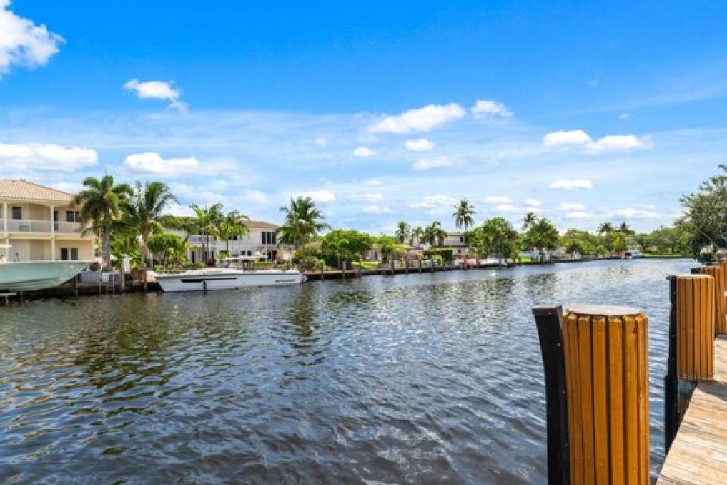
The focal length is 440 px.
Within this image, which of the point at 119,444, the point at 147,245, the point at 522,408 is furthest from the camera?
the point at 147,245

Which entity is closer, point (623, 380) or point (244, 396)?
point (623, 380)

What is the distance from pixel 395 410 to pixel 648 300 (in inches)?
1087

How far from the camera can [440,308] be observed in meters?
26.3

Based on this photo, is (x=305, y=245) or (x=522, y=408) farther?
(x=305, y=245)

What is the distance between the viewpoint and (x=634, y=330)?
2.43 m

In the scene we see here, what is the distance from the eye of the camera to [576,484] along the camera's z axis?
2640mm

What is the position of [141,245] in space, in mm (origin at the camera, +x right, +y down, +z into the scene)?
(-25412, 349, 48700)

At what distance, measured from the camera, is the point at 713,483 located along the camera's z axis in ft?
11.7

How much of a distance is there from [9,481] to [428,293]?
32347mm

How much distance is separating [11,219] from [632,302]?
162 ft

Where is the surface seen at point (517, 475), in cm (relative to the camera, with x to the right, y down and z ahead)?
(220, 335, 621)

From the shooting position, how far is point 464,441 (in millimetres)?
7346

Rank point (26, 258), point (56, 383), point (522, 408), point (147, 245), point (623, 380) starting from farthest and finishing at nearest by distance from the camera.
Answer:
1. point (147, 245)
2. point (26, 258)
3. point (56, 383)
4. point (522, 408)
5. point (623, 380)

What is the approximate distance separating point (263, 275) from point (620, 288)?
3317cm

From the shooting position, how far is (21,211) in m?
38.1

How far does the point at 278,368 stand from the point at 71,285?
1176 inches

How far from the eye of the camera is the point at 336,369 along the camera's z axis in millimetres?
12199

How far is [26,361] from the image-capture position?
13034 mm

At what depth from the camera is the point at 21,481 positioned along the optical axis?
6044 mm

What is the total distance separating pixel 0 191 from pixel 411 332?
39.6 m

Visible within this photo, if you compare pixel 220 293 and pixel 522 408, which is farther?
pixel 220 293

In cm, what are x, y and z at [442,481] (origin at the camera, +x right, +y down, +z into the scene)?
(111, 338, 608)
